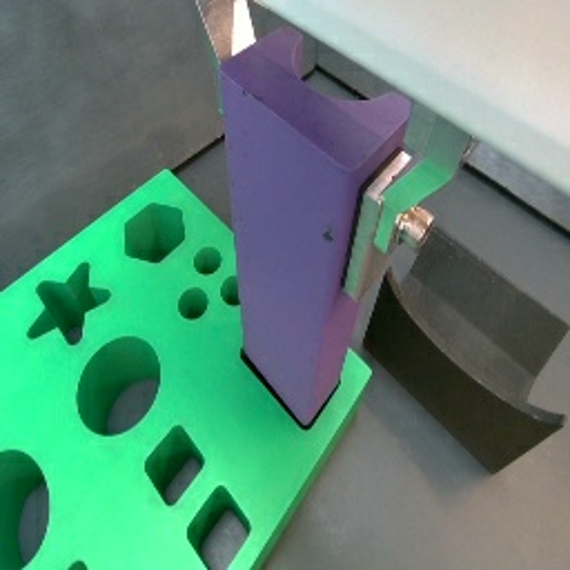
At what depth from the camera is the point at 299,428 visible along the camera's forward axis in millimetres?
217

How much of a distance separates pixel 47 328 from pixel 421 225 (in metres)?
0.266

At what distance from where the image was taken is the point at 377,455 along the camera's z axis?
259 millimetres

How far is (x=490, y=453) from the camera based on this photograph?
247mm

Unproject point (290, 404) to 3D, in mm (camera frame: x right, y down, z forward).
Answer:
(7, 53, 213)

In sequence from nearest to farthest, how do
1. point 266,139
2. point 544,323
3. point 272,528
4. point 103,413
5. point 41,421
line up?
1. point 266,139
2. point 272,528
3. point 41,421
4. point 103,413
5. point 544,323

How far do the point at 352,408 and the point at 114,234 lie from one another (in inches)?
8.39

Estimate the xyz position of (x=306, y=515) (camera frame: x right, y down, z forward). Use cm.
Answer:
(1.9, 11.8, 23.9)

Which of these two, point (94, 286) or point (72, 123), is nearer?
point (94, 286)

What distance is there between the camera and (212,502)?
0.208 m

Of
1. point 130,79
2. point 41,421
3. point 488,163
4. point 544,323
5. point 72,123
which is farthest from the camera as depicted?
point 488,163

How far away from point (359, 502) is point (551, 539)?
0.425ft

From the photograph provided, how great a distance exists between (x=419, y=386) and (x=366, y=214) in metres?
0.193

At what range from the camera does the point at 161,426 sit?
215 mm

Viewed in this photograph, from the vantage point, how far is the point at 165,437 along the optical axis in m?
0.213

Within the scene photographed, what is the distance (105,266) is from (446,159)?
0.253 meters

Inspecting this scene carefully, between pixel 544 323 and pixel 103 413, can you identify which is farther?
pixel 544 323

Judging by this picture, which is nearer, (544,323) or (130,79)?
(544,323)

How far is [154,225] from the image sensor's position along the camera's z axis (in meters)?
0.318

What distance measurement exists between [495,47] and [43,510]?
29.9cm

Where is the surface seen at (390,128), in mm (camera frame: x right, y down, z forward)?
(36, -38, 110)

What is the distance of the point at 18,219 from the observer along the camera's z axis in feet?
1.008

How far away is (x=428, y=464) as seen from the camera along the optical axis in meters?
0.257
